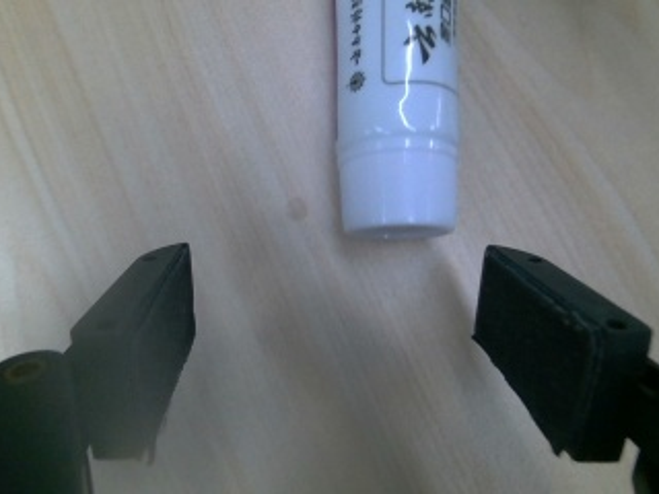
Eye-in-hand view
The distance between the lens and the tube at (396, 114) is 11 centimeters.
The distance between the camera and point (472, 202) comes out to 13 centimeters.
The photo places point (145, 406) at a depth of 7 centimeters.
Seen from the camera, point (120, 422) lies at a depth of 6 centimeters.
In camera coordinates, point (281, 130) has a depth of 13 centimeters.
Measured from the camera, point (472, 48) is 13 centimeters away.
Going straight from the tube at (396, 114) to point (281, 130) covers 4 centimeters.
